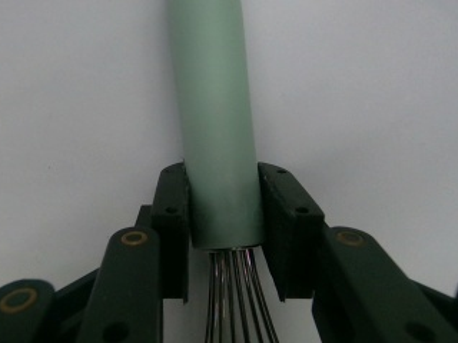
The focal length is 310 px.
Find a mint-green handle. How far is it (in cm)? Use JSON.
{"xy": [206, 20], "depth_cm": 8.2}
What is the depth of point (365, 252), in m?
0.064
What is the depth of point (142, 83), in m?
0.112
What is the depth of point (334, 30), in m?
0.116
